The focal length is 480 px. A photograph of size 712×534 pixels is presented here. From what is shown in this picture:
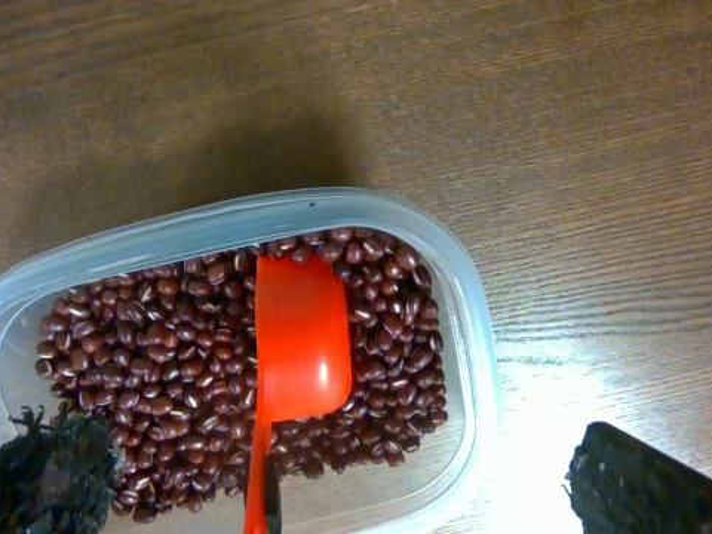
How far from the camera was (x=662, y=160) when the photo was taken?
20.7cm

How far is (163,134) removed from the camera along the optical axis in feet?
0.63

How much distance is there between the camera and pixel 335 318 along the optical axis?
15.3 centimetres

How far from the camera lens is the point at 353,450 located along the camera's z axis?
0.18 meters

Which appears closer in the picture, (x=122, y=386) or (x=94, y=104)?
(x=122, y=386)

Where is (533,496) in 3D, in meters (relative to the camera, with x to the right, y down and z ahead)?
(0.090, 0.117, 0.245)

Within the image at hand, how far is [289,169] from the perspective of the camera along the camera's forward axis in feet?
0.65

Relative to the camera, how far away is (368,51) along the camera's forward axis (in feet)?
0.62

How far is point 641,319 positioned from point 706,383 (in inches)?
2.02

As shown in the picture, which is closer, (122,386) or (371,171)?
(122,386)

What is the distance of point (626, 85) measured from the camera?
0.20 meters

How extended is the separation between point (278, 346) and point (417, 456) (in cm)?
6.9

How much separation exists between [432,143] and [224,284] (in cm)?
10.3

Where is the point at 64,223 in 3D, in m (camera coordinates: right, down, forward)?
(-0.122, -0.018, 0.199)

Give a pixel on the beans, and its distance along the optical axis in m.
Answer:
[162,370], 0.165 m

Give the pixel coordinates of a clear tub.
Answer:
(465,321)

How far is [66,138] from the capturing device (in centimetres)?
19.1

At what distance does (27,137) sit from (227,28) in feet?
0.30

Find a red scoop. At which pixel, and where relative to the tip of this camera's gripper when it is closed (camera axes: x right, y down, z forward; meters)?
(303, 349), offset (-0.015, -0.009, 0.053)

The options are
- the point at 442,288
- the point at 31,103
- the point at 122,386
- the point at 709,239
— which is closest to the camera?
the point at 442,288
